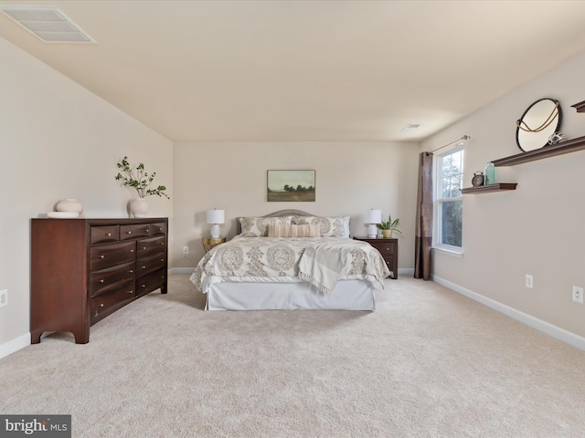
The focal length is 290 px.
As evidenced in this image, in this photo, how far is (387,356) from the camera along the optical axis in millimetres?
2219

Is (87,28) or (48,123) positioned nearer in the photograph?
(87,28)

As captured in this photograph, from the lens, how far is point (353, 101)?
3.43m

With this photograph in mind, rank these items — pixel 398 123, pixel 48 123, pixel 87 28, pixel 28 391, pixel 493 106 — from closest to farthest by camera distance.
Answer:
pixel 28 391, pixel 87 28, pixel 48 123, pixel 493 106, pixel 398 123

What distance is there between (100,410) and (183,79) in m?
2.70

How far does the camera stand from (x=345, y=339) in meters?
2.51

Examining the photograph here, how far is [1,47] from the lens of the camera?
2203 mm

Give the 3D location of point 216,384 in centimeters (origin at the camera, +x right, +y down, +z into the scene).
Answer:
(-48, 103, 184)

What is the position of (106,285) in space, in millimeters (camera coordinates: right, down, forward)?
(-1710, 609, 2707)

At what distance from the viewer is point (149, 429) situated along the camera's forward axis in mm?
1446

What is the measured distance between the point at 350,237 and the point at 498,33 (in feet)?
12.0

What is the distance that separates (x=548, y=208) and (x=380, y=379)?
224 centimetres

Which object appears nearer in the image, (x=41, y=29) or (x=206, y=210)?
(x=41, y=29)

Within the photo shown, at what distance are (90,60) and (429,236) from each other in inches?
191

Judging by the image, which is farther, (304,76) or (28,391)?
(304,76)

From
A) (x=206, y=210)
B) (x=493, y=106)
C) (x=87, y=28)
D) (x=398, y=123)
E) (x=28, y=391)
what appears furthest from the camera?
(x=206, y=210)

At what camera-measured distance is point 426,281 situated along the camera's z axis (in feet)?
15.6

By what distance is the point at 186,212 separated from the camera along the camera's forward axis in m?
5.41

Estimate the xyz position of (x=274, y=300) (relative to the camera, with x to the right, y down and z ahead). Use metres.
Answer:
(-0.20, 0.92, 3.31)

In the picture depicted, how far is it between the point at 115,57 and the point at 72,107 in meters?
0.86

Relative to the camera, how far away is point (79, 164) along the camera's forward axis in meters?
3.01

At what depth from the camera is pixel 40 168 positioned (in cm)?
253

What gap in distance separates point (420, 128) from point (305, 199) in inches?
86.7
